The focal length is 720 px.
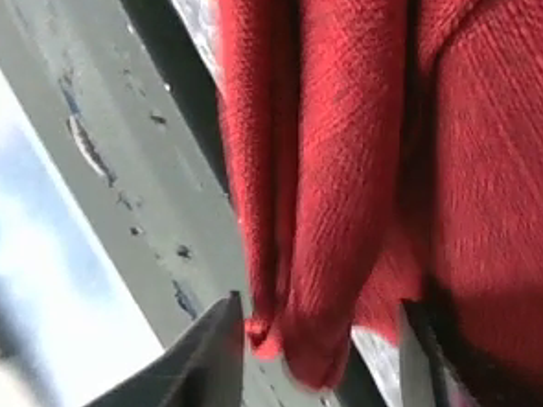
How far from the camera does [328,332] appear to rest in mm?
127

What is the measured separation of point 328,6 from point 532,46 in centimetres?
2.8

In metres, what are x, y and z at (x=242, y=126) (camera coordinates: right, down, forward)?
(-0.004, -0.012, 0.113)

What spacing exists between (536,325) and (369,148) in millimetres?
38

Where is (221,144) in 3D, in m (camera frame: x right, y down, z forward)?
(-0.013, -0.016, 0.202)

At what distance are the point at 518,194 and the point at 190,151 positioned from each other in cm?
12.5

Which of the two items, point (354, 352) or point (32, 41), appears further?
point (32, 41)

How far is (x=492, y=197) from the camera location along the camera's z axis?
0.344 ft

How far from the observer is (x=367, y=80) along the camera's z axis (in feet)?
0.324

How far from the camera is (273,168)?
117mm

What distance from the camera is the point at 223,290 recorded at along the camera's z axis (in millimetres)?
237

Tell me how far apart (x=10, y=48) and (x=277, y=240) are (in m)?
0.187

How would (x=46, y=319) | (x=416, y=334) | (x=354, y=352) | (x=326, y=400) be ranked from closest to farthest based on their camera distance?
(x=416, y=334), (x=354, y=352), (x=326, y=400), (x=46, y=319)

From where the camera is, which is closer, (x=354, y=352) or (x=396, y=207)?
(x=396, y=207)

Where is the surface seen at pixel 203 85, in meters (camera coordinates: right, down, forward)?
(-0.018, -0.031, 0.194)

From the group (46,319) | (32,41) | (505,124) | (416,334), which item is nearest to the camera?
(505,124)

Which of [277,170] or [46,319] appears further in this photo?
[46,319]

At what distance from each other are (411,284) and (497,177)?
0.115ft

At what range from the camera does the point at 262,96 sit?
10.9cm

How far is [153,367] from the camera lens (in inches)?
4.27

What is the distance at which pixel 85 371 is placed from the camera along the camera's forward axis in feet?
1.486

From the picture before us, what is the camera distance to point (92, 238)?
30.8 centimetres

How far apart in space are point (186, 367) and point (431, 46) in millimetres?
58
